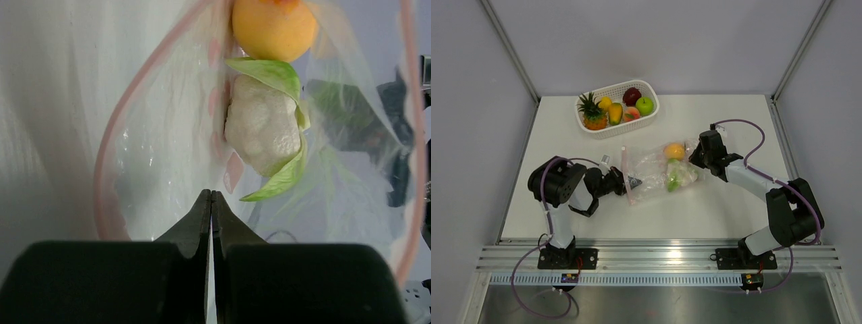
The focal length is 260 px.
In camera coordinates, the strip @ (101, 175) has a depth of 0.107 meters.
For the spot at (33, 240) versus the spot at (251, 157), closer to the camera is the spot at (33, 240).
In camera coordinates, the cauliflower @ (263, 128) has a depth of 0.250 meters.
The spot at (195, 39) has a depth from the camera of 0.177 meters.
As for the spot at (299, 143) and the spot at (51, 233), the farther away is the spot at (299, 143).
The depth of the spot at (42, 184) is 0.081 meters.
